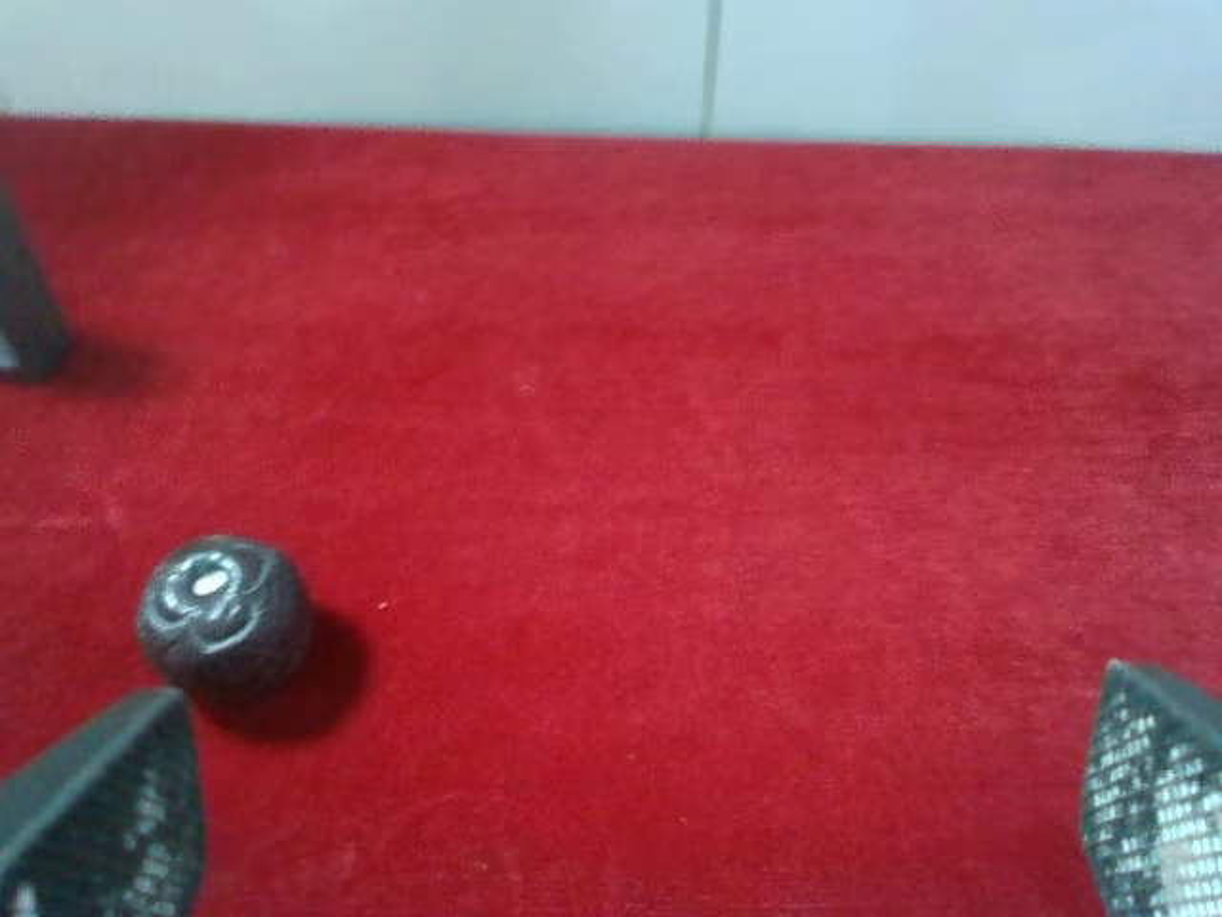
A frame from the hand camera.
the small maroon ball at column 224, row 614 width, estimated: 2 inches
